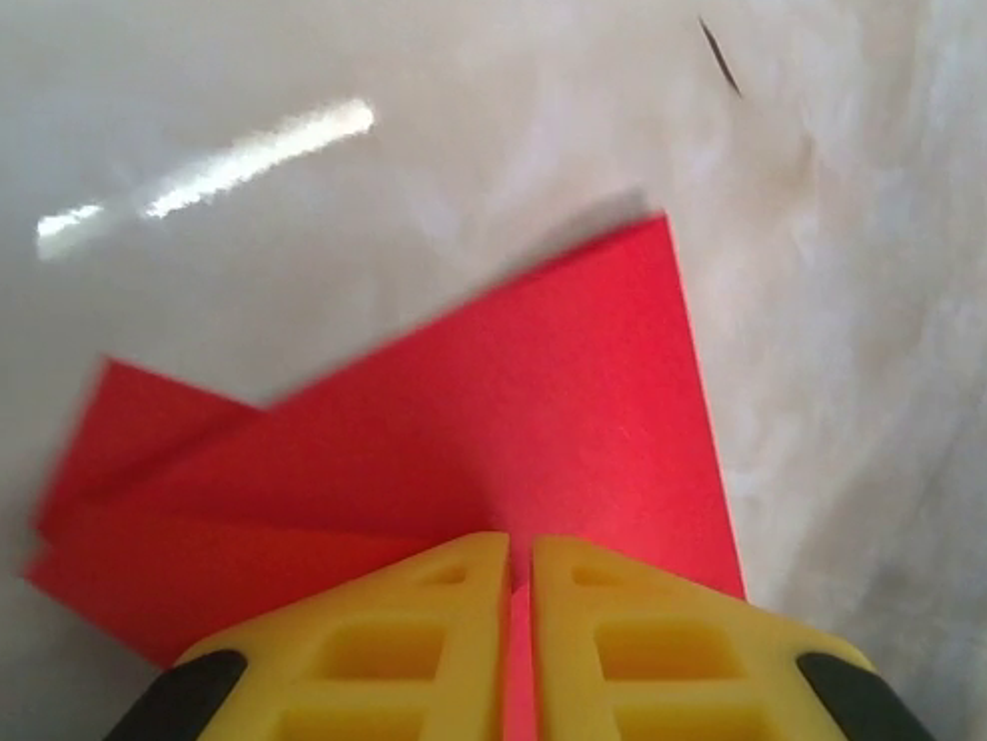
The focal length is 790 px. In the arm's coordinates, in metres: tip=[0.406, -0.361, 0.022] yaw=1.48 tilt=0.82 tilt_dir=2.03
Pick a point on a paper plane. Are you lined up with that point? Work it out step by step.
Paper plane: pixel (488, 398)
Spot straight below the gripper: (498, 560)
Offset right in the picture ≈ -0.002 m
Offset up in the picture ≈ 0.021 m
Picture right, in the arm's axes = (cos(yaw), sin(yaw)) = (cos(1.48), sin(1.48)) = (0.091, 0.996)
Picture up, in the arm's axes = (-sin(yaw), cos(yaw)) = (-0.996, 0.091)
Move = offset right · picture right + offset up · picture up = -0.002 · (0.091, 0.996) + 0.021 · (-0.996, 0.091) = (-0.021, 0.000) m
Target = tip + move = (0.406, -0.361) + (-0.021, 0.000) = (0.385, -0.361) m
Distance to move = √((-0.021)² + 0.000²) = 0.021 m
Lined up (within 0.02 m)? 0.021 ≥ 0.02, so no
